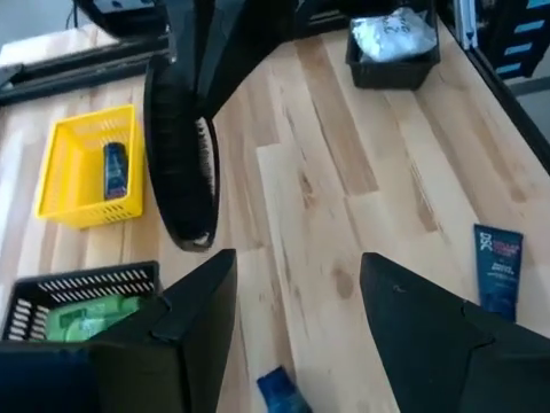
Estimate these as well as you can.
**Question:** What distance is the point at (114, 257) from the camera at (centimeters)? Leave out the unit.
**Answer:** 43.1

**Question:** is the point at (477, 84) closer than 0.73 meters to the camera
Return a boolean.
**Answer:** True

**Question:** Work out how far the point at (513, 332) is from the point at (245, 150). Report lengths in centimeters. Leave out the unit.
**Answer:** 44.6

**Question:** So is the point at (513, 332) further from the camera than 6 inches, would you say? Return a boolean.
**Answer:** False

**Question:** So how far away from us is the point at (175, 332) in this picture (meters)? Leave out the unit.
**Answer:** 0.061

